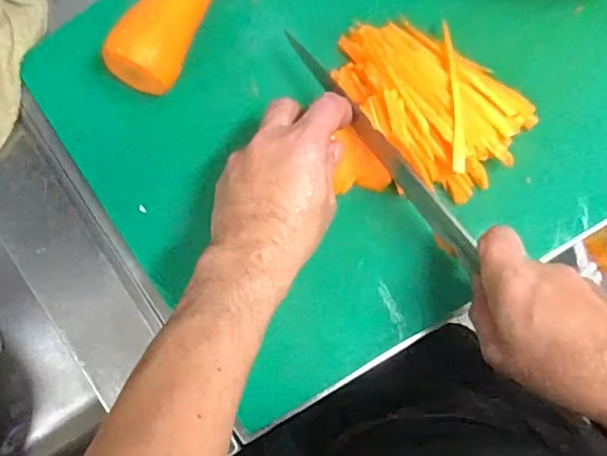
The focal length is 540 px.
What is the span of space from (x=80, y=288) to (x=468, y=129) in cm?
34.8

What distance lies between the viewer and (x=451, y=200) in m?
0.466

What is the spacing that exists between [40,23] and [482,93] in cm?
36.3

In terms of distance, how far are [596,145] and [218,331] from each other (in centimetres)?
34.1

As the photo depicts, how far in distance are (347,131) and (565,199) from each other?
0.575ft

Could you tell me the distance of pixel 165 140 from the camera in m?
0.450

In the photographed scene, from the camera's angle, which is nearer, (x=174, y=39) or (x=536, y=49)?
(x=174, y=39)

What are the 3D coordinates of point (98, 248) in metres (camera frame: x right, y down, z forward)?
(-0.189, 0.018, 0.472)

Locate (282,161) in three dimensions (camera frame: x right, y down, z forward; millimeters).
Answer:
(-17, -42, 365)

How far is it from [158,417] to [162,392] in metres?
0.014

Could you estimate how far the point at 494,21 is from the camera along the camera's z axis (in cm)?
49.4

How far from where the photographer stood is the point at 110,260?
472 mm

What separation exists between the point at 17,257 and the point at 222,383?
305mm

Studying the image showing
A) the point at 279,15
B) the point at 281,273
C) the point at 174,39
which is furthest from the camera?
the point at 279,15

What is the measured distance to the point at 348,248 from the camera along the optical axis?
0.464 m

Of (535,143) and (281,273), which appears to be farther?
(535,143)

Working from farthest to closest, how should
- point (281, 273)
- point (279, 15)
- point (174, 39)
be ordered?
point (279, 15) > point (174, 39) > point (281, 273)

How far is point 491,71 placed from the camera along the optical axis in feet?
1.576

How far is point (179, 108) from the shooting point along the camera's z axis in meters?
0.452

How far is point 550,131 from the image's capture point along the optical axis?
1.584 feet

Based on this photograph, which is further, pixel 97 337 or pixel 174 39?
pixel 97 337

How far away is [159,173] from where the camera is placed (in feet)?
1.470

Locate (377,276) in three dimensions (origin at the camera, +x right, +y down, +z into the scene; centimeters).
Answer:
(5.4, 4.1, 46.0)
